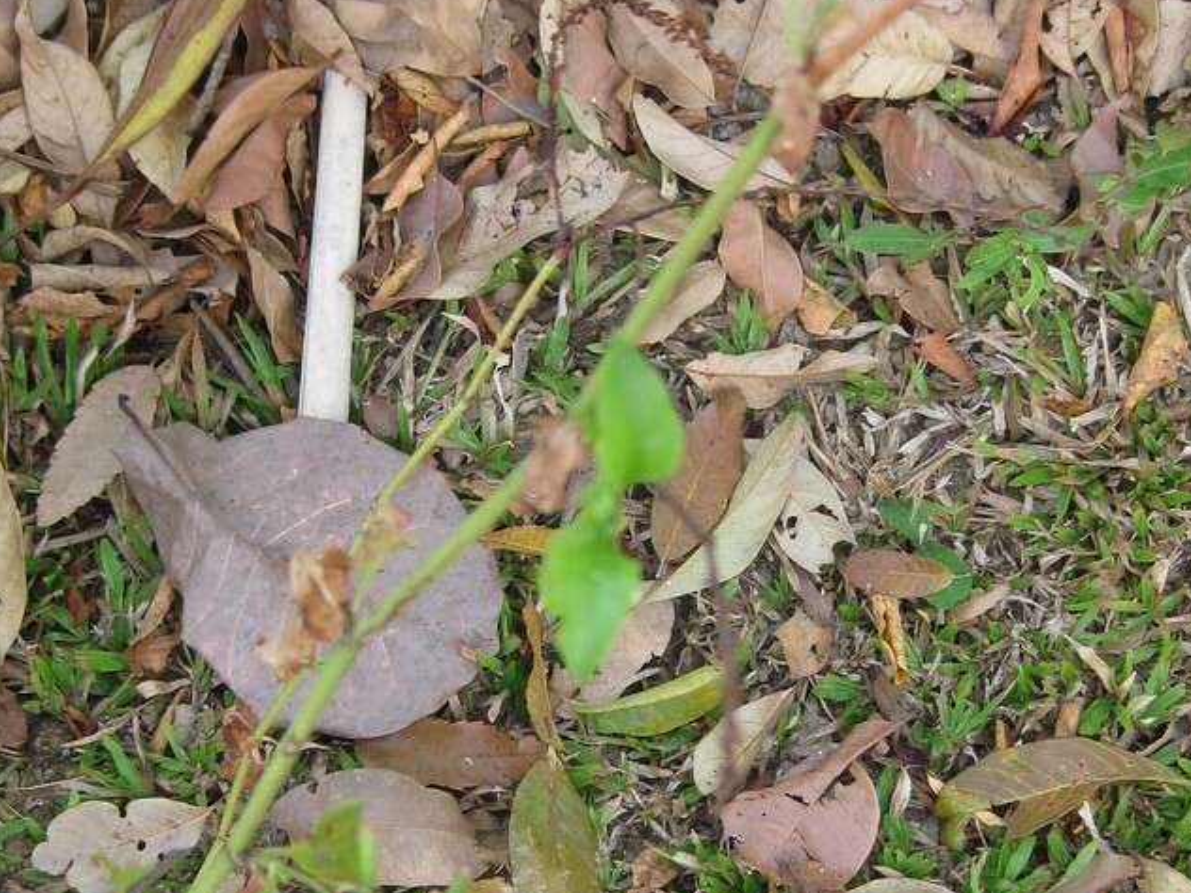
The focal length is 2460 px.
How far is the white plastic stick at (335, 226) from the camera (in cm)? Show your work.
Edges: (344, 76), (322, 419)
Physical size ≈ 10.7 cm
Size in pixels = sqrt((344 - 322)^2 + (419 - 76)^2) = 344 px
Depth = focal length * physical size / size in pixels = 2460 * 10.7 / 344 = 76.5 cm
